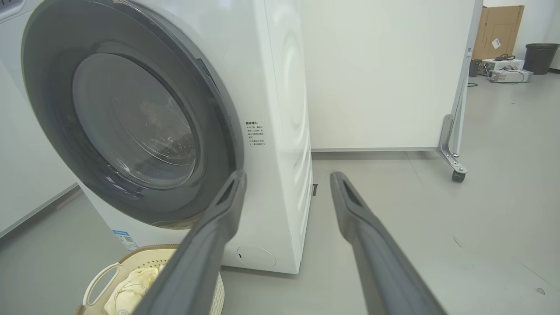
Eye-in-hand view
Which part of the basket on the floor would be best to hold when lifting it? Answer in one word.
Handle

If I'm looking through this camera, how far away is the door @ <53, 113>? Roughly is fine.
About 41 cm.

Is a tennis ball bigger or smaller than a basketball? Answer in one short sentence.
A tennis ball is smaller than a basketball.

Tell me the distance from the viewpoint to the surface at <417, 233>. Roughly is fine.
Approximately 64 cm.

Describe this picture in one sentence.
Two dark gripper fingers reach out in front of a white front-loading washing machine, with a light-coloured basket holding pale cloth on the grey floor and a white panel on a wheeled stand behind.

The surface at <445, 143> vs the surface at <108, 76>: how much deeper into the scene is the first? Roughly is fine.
The surface at <445, 143> is 54 cm farther back.

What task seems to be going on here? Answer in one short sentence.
A gripper seems to be about to do some laundry.

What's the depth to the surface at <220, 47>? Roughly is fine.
The camera is 31 cm from the surface at <220, 47>.

